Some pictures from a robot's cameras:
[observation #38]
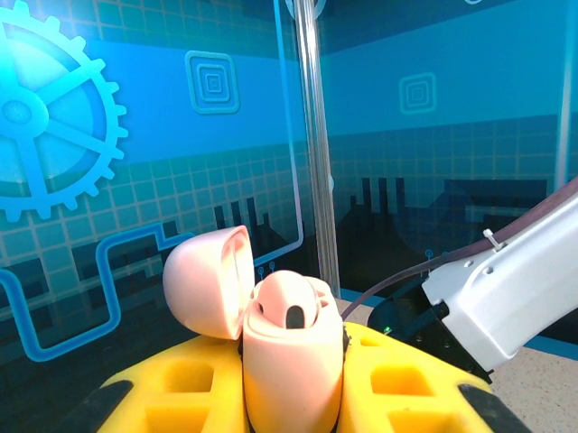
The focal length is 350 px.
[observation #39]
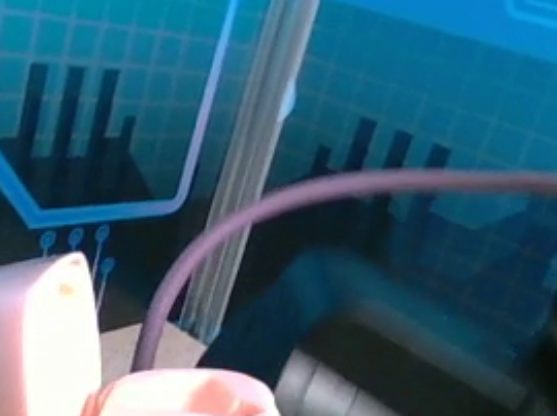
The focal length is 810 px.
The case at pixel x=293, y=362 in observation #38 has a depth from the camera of six centimetres.
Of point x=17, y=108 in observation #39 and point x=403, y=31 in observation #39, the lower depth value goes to point x=17, y=108 in observation #39.
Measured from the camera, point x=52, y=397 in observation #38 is fifty-one centimetres away.
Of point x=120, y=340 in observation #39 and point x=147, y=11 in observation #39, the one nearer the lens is point x=147, y=11 in observation #39.
